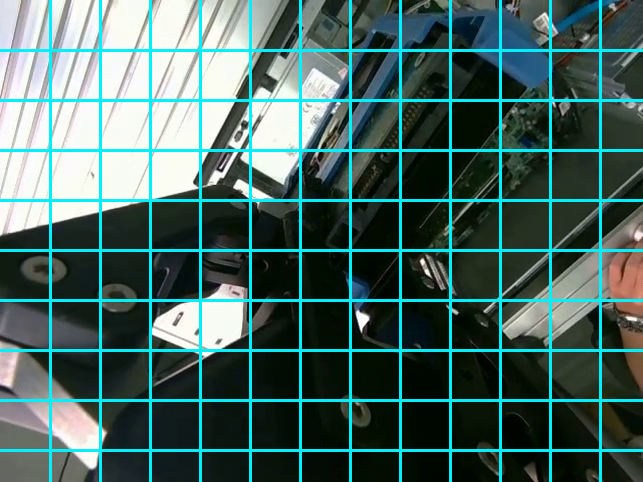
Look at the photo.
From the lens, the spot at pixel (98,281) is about 7 cm away.
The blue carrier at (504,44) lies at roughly 10 cm from the camera.
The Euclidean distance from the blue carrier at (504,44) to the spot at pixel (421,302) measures 7 cm.
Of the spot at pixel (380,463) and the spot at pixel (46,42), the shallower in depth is the spot at pixel (380,463).
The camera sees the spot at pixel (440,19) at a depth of 12 cm.
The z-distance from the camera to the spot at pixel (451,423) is 7 cm.
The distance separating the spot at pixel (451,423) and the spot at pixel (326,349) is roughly 3 cm.
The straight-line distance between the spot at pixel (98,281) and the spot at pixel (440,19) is 12 cm.
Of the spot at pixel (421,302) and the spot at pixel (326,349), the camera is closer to the spot at pixel (326,349).
